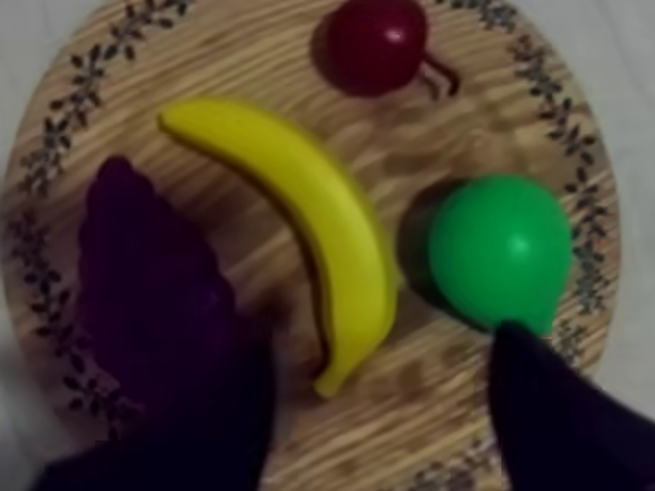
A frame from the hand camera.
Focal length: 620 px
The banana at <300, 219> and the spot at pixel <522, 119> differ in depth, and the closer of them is the banana at <300, 219>.
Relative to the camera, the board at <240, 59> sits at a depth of 11.9 in.
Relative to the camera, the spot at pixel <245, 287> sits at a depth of 11.9 in.
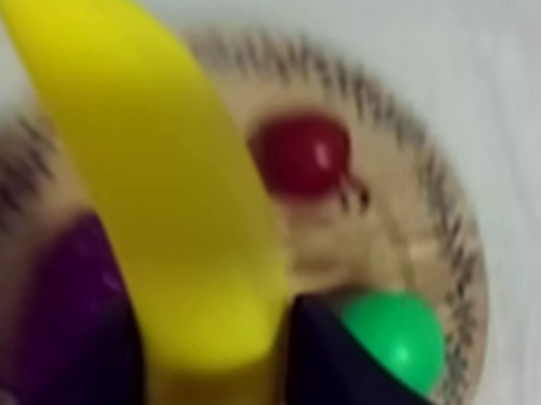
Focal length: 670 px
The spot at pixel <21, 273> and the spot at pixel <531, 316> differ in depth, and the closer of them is the spot at pixel <21, 273>.
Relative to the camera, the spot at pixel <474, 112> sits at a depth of 17.7 in.
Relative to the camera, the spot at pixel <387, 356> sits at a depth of 13.3 in.
